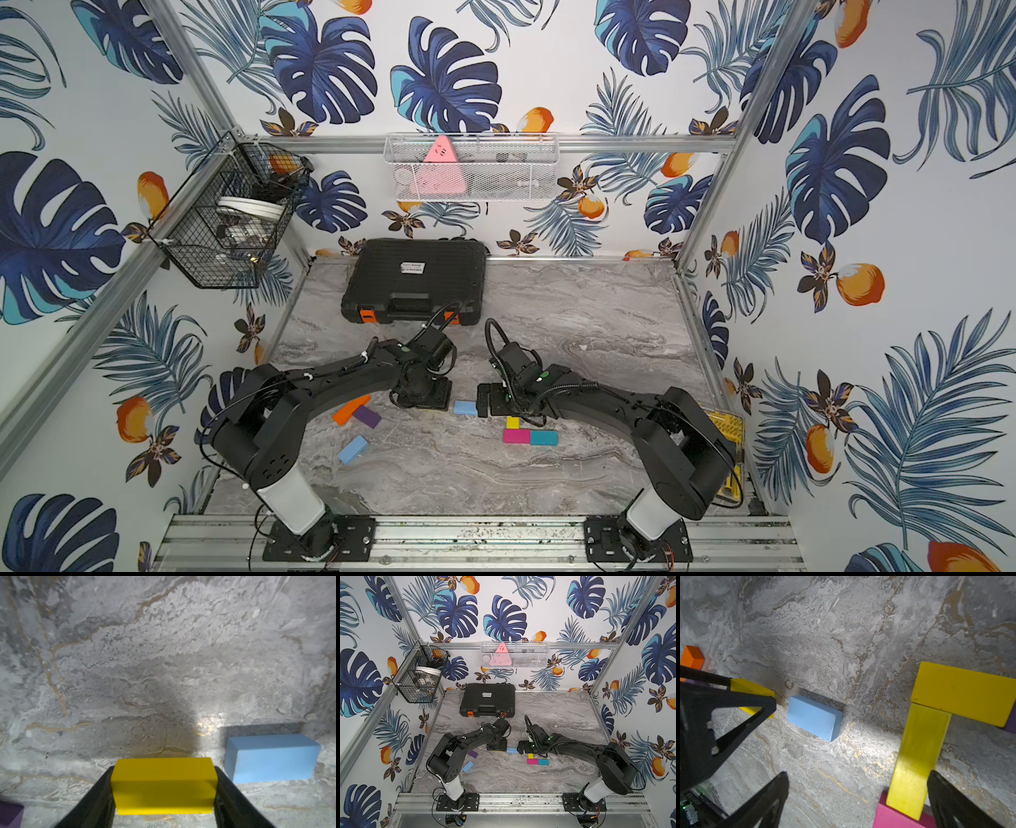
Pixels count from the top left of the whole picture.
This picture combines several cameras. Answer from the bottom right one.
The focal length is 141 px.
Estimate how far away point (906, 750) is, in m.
0.117
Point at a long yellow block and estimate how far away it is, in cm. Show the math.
Location: (918, 759)
Edges: (900, 812), (931, 708)
Apparent size = √((931 − 900)² + (812 − 708)²) = 109 px
Real size ≈ 8.9 cm
Distance = focal length × real size / apparent size = 141 × 8.9 / 109 = 11.5 cm
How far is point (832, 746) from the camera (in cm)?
16.0
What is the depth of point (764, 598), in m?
0.176
